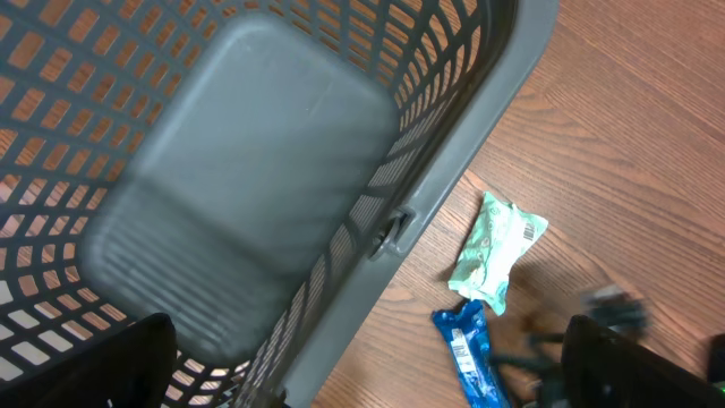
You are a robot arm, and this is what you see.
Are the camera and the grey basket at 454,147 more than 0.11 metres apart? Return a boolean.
True
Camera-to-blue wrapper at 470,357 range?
Around 0.406 metres
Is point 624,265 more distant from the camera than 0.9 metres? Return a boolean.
False
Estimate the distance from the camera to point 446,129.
Around 0.165 metres
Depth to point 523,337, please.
Around 0.436 metres
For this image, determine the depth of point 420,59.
Around 0.301 metres
